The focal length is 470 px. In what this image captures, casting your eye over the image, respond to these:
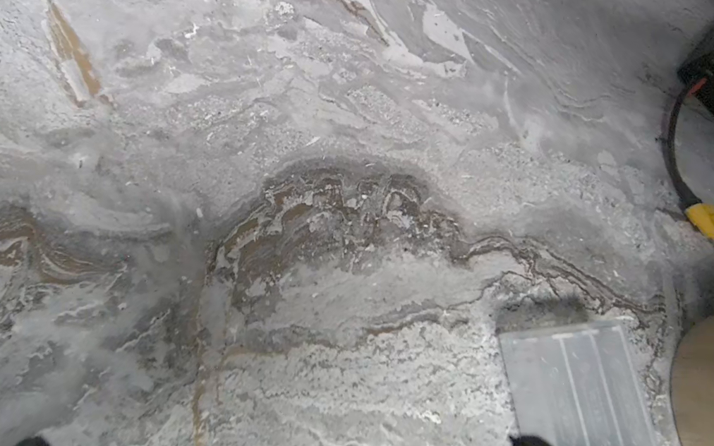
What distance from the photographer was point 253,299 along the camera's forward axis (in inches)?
7.39

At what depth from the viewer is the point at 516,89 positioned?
0.27 metres

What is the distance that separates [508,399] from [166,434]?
141 millimetres

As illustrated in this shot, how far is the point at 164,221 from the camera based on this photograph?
182 mm

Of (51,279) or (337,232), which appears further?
(337,232)

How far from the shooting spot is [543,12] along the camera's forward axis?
0.29 m

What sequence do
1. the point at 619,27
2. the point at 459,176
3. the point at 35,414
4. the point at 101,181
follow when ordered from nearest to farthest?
the point at 35,414
the point at 101,181
the point at 459,176
the point at 619,27

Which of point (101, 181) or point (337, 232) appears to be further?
point (337, 232)

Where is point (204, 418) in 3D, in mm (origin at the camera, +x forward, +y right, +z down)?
(170, -57, 67)

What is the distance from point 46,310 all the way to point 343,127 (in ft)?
0.47

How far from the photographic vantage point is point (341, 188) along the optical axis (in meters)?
0.22

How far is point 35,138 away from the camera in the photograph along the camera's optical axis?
17.0cm

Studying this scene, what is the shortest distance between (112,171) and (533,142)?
0.21 meters

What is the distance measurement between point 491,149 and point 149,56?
17.1cm

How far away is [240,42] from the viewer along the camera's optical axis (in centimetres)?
21.6

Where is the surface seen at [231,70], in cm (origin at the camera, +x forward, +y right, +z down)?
(21.0, -5.9, -6.7)

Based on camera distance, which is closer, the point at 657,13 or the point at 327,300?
the point at 327,300

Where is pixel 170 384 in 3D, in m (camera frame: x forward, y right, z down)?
(0.168, -0.070, 0.055)

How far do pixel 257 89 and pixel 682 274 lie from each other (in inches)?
9.26

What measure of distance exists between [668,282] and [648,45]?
141 mm

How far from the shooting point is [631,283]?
0.26 metres

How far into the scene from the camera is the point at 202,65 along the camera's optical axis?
205 mm

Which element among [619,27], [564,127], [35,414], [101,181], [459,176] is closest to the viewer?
[35,414]
